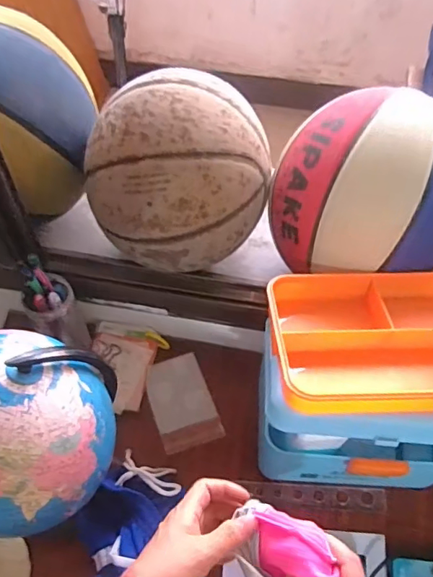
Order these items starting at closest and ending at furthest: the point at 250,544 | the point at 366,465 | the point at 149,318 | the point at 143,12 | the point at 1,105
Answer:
the point at 250,544
the point at 366,465
the point at 1,105
the point at 149,318
the point at 143,12

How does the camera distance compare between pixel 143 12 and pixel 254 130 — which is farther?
pixel 143 12

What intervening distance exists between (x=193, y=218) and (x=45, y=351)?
0.222 m

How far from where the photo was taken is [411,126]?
1.700 feet

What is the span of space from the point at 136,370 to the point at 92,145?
0.865ft

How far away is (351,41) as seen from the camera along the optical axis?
1988 millimetres

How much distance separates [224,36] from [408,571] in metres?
1.896

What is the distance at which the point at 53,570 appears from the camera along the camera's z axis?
0.519 meters

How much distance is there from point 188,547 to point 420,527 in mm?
358

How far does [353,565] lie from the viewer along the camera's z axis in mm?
327

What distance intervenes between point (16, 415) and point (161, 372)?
1.025 feet

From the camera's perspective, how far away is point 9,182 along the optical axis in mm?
536

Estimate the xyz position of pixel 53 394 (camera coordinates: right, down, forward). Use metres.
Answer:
(-0.125, 0.082, 0.373)

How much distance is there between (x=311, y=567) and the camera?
1.050 ft

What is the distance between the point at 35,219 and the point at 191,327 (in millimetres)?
244

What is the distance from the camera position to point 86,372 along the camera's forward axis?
41.5 centimetres

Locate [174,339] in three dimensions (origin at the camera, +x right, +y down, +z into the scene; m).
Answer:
(-0.057, 0.071, 0.671)

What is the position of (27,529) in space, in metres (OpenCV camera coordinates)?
(-0.150, 0.191, 0.362)

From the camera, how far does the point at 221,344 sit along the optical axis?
65.8 centimetres

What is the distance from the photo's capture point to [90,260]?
641 mm

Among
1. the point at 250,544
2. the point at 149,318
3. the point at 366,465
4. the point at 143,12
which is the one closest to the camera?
the point at 250,544

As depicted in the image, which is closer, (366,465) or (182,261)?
(366,465)

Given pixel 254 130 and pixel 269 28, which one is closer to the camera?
pixel 254 130
